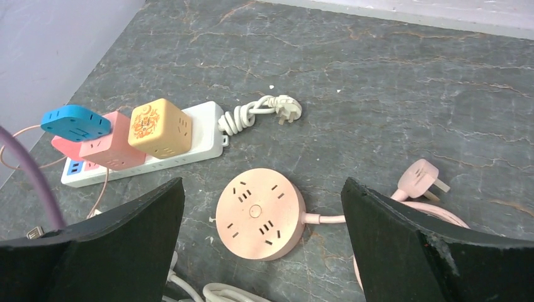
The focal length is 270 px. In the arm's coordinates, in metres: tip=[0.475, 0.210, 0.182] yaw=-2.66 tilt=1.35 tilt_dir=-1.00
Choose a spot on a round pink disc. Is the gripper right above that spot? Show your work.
Round pink disc: pixel (261, 213)
Where the gripper would land: (319, 231)
Error right in the picture ≈ -0.057 m
Error up in the picture ≈ 0.018 m
Picture right, in the arm's axes = (cos(yaw), sin(yaw)) = (cos(-2.66), sin(-2.66)) = (-0.886, -0.463)
Picture up, in the arm's axes = (-sin(yaw), cos(yaw)) = (0.463, -0.886)
Move = error right · picture right + error up · picture up = -0.057 · (-0.886, -0.463) + 0.018 · (0.463, -0.886) = (0.059, 0.010) m
New position = tip + move = (0.475, 0.210) + (0.059, 0.010) = (0.534, 0.220) m
Length of the move = √(0.059² + 0.010²) = 0.060 m
Lined up (within 0.02 m)? 0.060 ≥ 0.02, so no
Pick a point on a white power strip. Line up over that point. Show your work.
White power strip: pixel (205, 133)
Where the gripper would land: (319, 231)
Error right in the picture ≈ -0.139 m
Error up in the picture ≈ 0.132 m
Picture right, in the arm's axes = (cos(yaw), sin(yaw)) = (cos(-2.66), sin(-2.66)) = (-0.886, -0.463)
Picture up, in the arm's axes = (-sin(yaw), cos(yaw)) = (0.463, -0.886)
Move = error right · picture right + error up · picture up = -0.139 · (-0.886, -0.463) + 0.132 · (0.463, -0.886) = (0.184, -0.053) m
New position = tip + move = (0.475, 0.210) + (0.184, -0.053) = (0.659, 0.157) m
Length of the move = √(0.184² + (-0.053)²) = 0.191 m
Lined up to begin with (within 0.02 m)? 0.191 ≥ 0.02, so no
